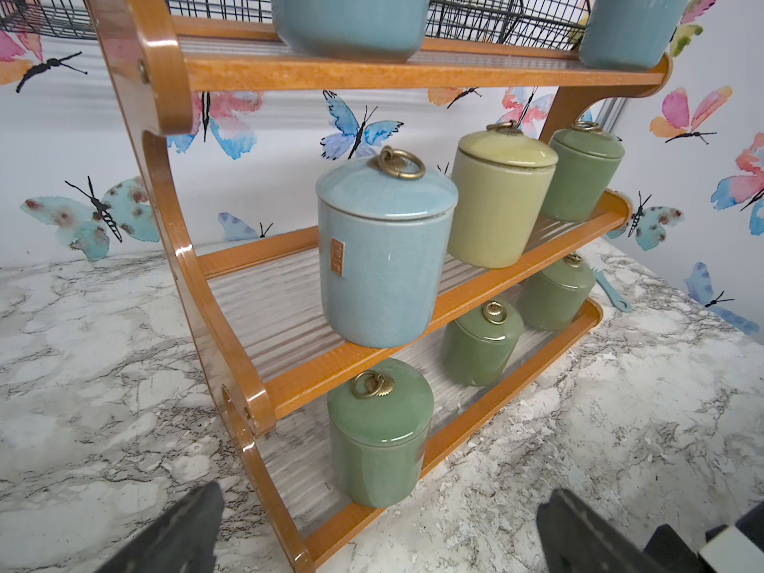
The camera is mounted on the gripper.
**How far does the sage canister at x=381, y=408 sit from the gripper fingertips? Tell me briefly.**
The sage canister at x=381, y=408 is located 14.3 centimeters from the end effector's fingertips.

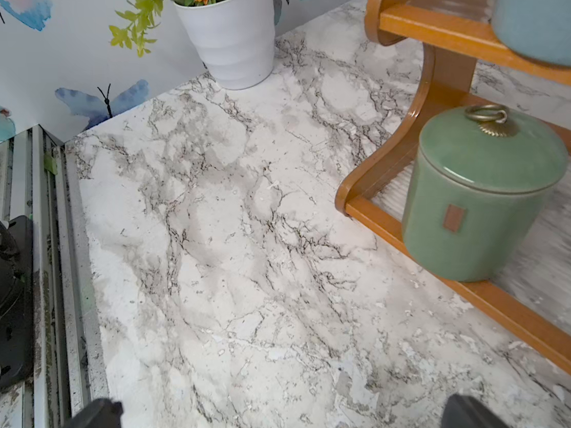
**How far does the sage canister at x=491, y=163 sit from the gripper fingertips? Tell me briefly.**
The sage canister at x=491, y=163 is located 17.1 centimeters from the end effector's fingertips.

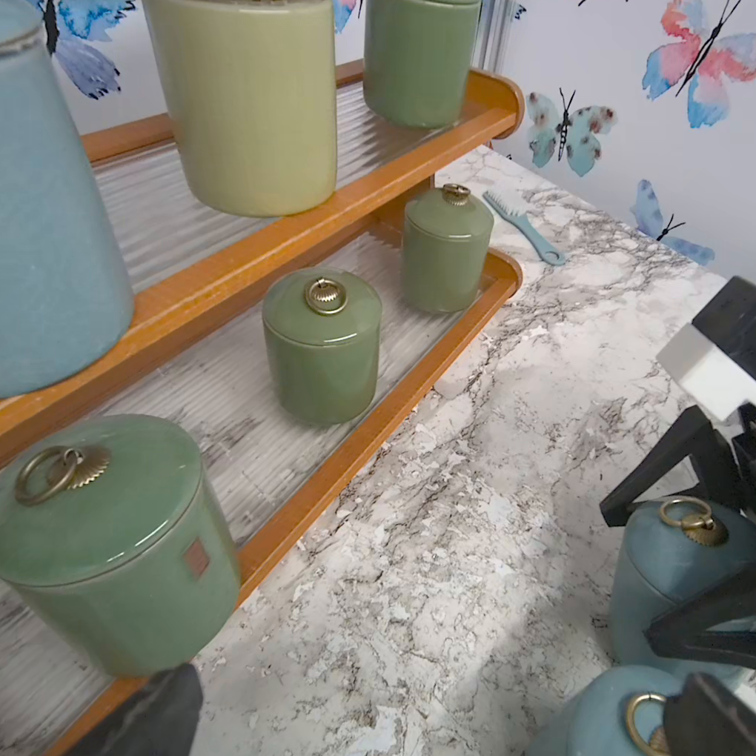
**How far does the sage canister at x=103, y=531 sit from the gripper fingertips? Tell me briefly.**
The sage canister at x=103, y=531 is located 14.7 centimeters from the end effector's fingertips.

